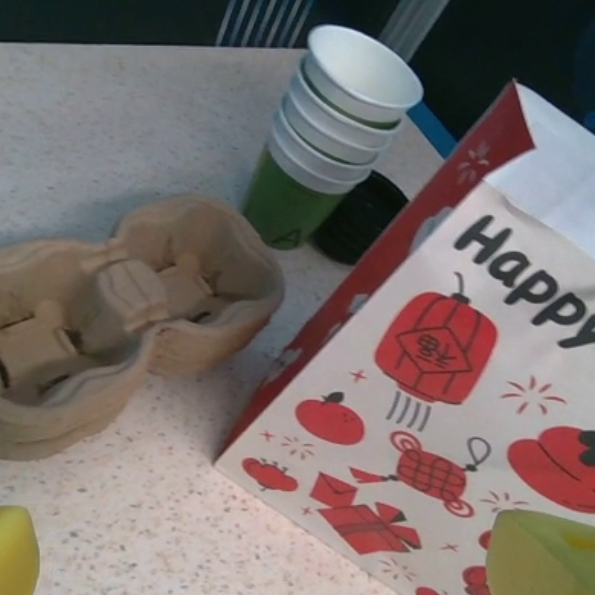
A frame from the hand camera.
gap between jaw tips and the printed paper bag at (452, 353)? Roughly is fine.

18 cm

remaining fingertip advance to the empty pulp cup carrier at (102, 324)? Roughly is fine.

23 cm

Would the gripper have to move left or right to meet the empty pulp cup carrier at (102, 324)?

Left

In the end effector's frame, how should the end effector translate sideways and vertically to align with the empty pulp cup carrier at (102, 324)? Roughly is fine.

Left 9 cm / down 8 cm

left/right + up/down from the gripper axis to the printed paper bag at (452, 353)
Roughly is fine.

Right 8 cm / down 5 cm

